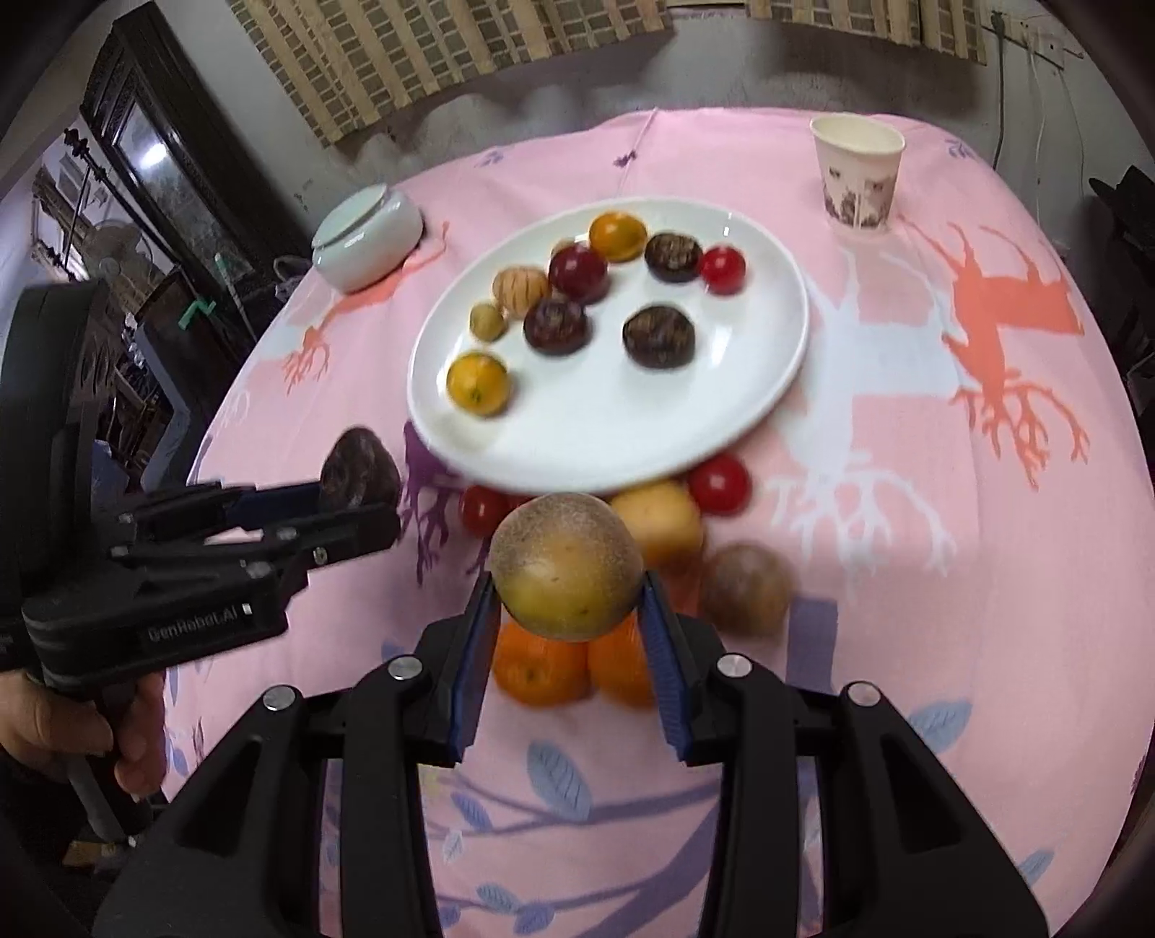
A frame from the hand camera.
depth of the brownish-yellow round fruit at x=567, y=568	104 mm.
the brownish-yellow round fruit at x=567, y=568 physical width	37 mm.
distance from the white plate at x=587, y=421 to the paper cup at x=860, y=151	260 mm.
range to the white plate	249 mm.
